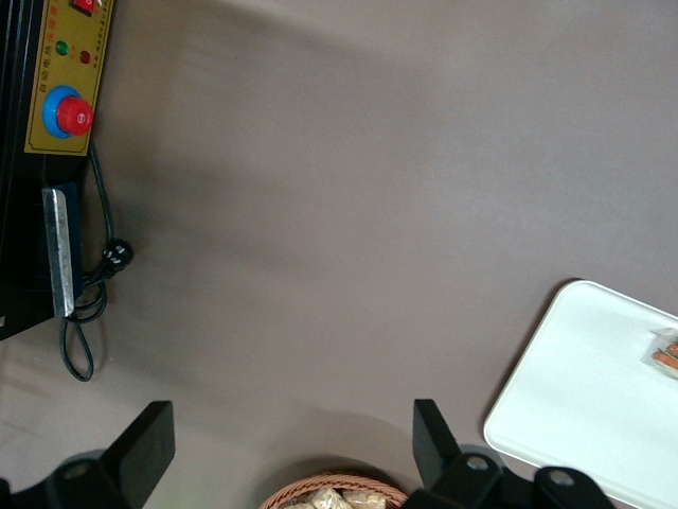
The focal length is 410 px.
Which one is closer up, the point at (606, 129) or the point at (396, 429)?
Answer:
The point at (606, 129) is nearer the lens.
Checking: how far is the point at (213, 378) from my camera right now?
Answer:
About 55.3 cm.
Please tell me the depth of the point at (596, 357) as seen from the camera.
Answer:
Depth: 51.6 cm.
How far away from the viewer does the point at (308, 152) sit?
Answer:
It's roughly 48.7 cm from the lens.
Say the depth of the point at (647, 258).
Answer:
49.0 cm or so.
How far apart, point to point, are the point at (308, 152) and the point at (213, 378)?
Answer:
approx 32.4 cm
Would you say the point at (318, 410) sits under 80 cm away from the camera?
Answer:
yes
